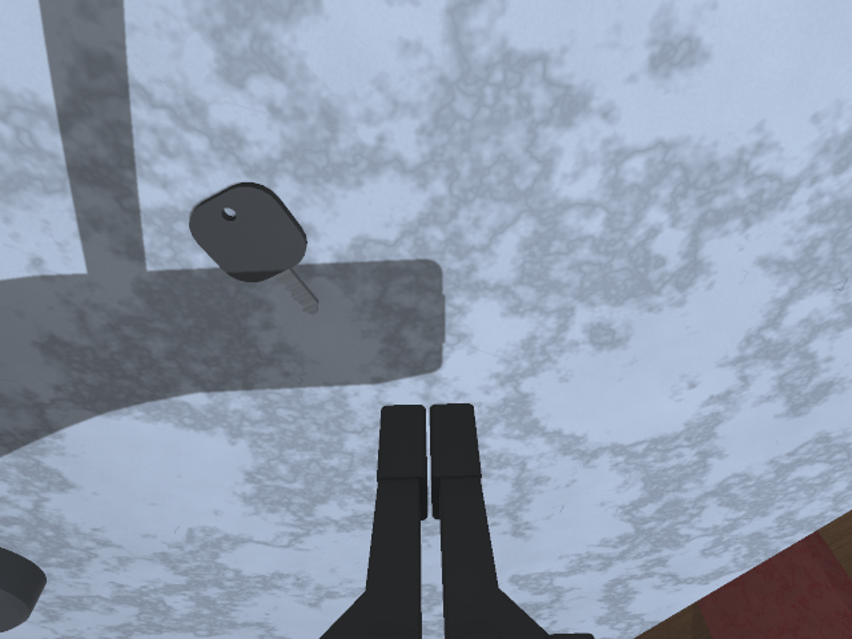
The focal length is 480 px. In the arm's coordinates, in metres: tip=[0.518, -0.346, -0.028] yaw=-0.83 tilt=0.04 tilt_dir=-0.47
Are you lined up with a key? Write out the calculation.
Key: pixel (253, 238)
Going straight down, the gripper lands at: (419, 302)
Offset right in the picture: about -0.047 m
Offset up in the picture: about 0.028 m
Picture right, in the arm's axes = (cos(yaw), sin(yaw)) = (cos(-0.83), sin(-0.83)) = (0.675, -0.738)
Picture up, in the arm's axes = (-sin(yaw), cos(yaw)) = (0.738, 0.675)
Move = offset right * picture right + offset up * picture up = -0.047 * (0.675, -0.738) + 0.028 * (0.738, 0.675) = (-0.011, 0.054) m
New position = tip + move = (0.518, -0.346) + (-0.011, 0.054) = (0.507, -0.292) m
Length of the move = sqrt((-0.011)^2 + 0.054^2) = 0.055 m
Lined up (within 0.02 m)? 0.055 >= 0.02, so no
